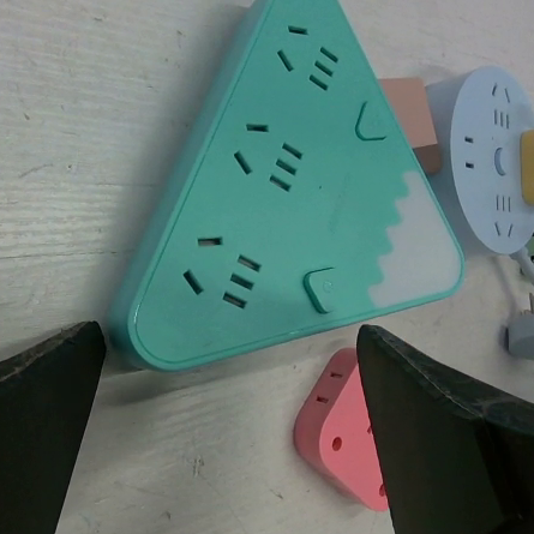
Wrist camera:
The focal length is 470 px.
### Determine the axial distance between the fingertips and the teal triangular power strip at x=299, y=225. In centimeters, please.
roughly 3.2 centimeters

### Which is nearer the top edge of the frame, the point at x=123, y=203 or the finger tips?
the point at x=123, y=203

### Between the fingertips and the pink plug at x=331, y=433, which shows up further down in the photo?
the pink plug at x=331, y=433

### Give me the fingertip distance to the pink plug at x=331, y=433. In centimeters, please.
roughly 7.5 centimeters

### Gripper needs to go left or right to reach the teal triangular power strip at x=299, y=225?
right

